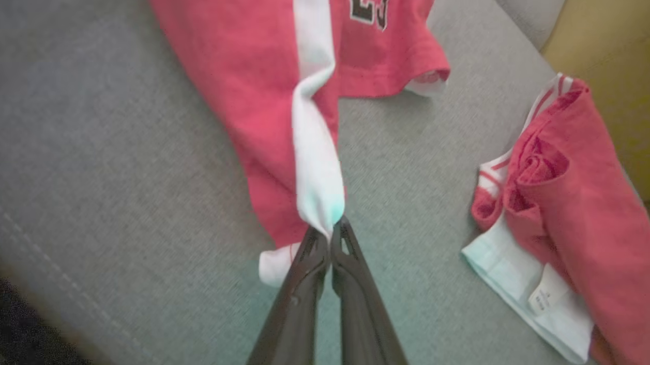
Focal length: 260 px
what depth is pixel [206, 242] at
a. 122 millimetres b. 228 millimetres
a
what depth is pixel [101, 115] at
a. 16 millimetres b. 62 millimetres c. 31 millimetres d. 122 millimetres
d
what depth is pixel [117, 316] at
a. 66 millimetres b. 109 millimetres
b
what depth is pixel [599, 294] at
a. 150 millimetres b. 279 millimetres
a
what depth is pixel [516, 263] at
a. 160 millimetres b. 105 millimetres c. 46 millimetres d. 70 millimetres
a
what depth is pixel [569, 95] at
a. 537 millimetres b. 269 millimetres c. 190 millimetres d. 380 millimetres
c
